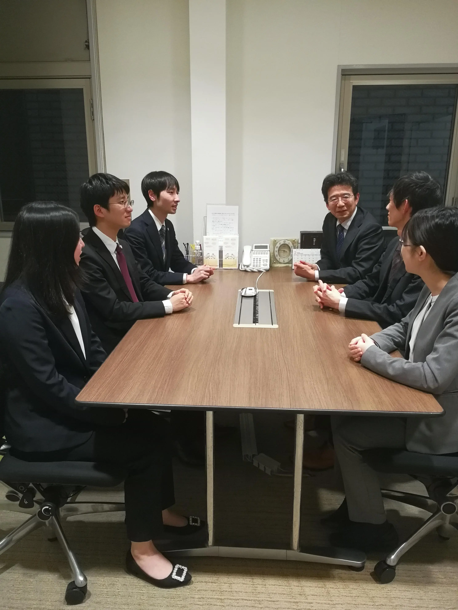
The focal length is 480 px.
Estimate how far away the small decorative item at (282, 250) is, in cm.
319.5
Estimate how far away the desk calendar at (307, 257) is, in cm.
313.3
